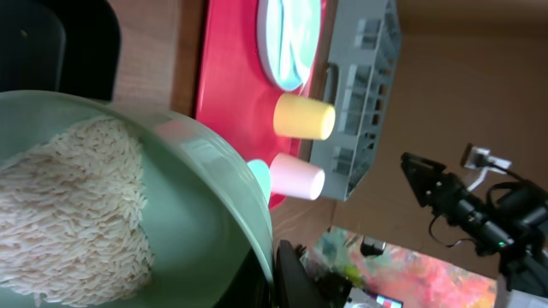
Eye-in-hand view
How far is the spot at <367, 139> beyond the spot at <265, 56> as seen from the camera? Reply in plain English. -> Looks like 18.3in.
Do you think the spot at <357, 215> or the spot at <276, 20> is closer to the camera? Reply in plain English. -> The spot at <276, 20> is closer.
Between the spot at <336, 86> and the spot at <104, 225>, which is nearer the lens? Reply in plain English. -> The spot at <104, 225>.
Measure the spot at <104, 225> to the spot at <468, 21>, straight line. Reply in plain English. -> Around 35.9in.
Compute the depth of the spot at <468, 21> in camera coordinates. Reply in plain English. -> Depth: 28.1in.
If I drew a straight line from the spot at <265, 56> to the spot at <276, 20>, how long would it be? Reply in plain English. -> Estimated: 2.3in.
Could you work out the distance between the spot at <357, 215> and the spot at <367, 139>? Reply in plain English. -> Roughly 13.4in.
